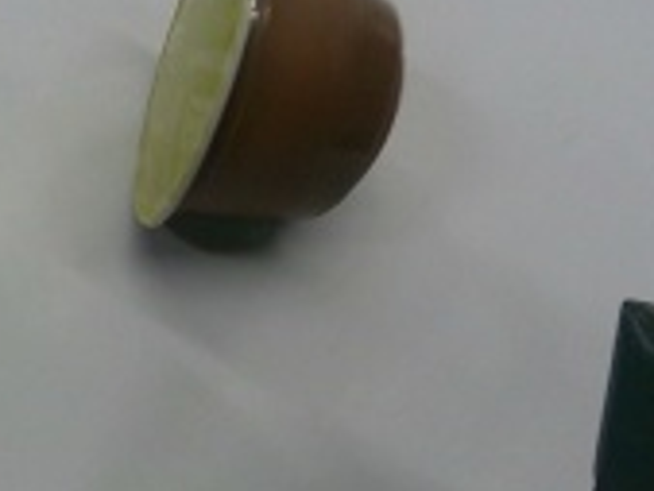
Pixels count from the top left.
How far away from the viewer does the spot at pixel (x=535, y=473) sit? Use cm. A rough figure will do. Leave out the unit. 14
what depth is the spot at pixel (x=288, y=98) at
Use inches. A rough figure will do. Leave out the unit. 4
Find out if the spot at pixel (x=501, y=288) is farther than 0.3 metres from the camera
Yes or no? no
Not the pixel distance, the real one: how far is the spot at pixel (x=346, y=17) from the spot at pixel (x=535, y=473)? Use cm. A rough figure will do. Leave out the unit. 8
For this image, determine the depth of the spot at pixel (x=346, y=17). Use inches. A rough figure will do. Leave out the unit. 4
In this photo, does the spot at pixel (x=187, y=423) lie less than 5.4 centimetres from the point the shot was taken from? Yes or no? no
